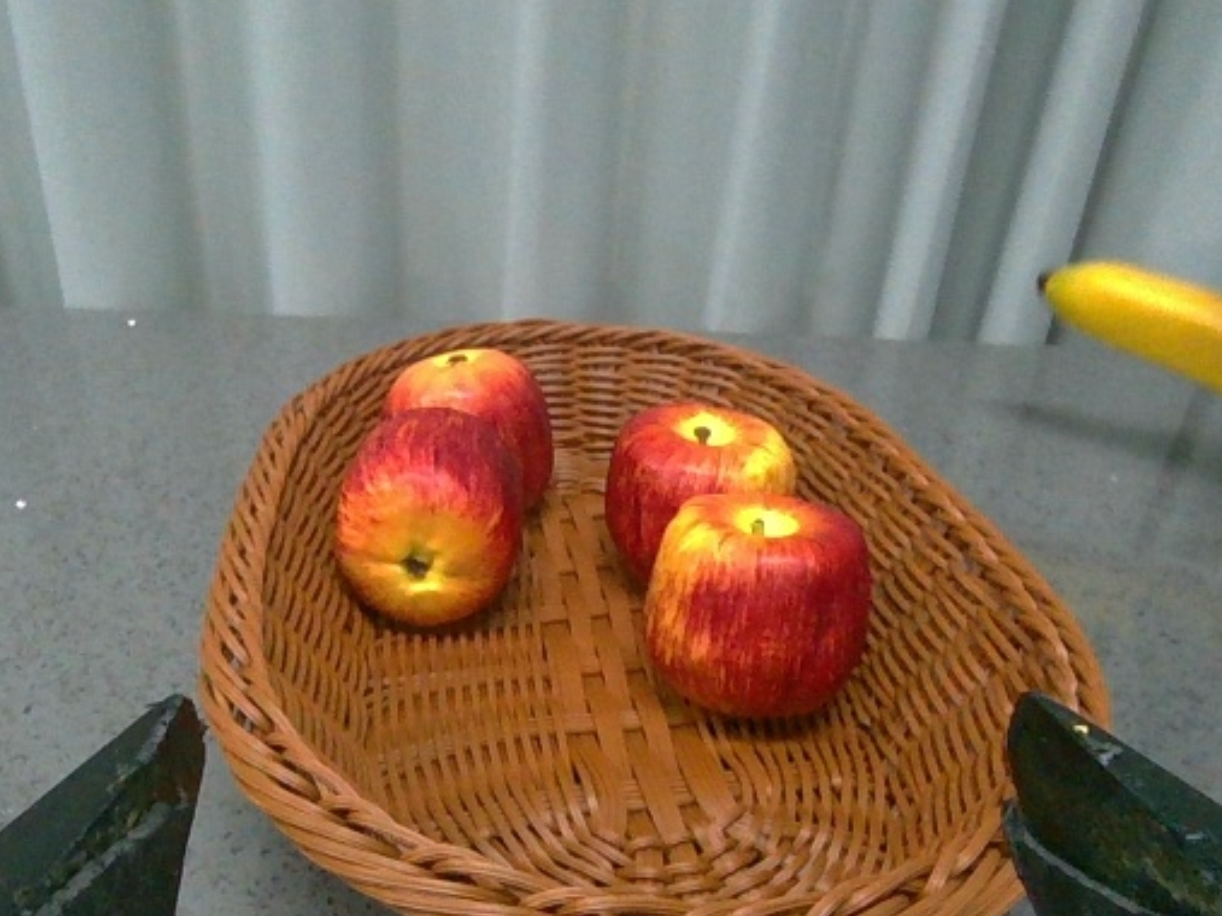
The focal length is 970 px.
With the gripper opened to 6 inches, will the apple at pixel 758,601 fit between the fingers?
yes
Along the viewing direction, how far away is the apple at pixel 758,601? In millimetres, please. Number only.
269
